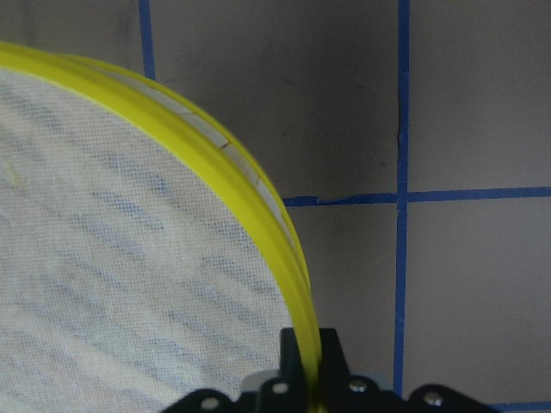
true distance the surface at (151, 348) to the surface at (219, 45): 29.0 centimetres
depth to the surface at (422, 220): 39.6 centimetres
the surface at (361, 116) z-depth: 37.8 centimetres
